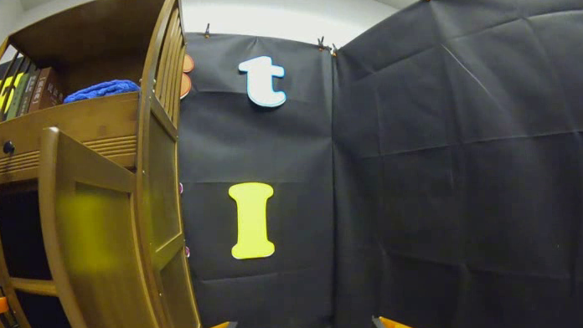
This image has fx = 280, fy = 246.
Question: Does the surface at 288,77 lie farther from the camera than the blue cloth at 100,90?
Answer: Yes

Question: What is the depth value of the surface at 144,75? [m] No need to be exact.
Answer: Around 0.40 meters

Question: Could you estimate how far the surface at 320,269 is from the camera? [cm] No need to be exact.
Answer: Around 100 centimeters

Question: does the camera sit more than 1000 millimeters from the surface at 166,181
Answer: No

